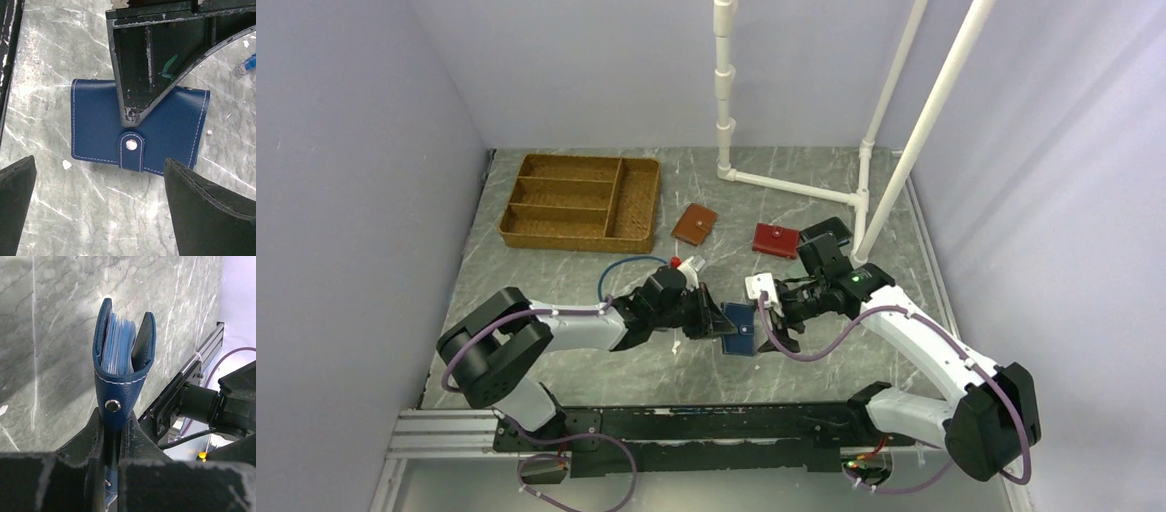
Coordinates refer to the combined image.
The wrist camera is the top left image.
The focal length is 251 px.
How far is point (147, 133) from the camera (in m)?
0.197
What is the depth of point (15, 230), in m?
0.119
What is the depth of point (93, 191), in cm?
26.8
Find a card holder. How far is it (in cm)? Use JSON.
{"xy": [89, 125], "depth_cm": 20.6}
